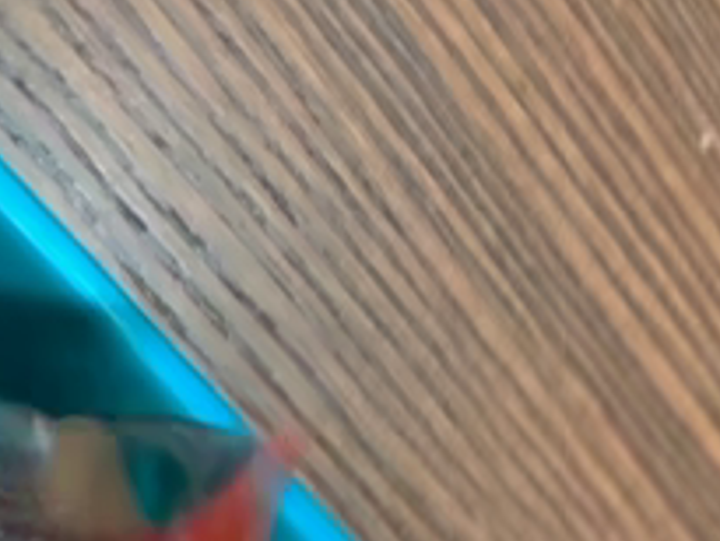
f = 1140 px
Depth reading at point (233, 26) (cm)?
13.5
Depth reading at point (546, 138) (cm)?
16.3
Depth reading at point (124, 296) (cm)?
11.9
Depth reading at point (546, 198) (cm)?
16.4
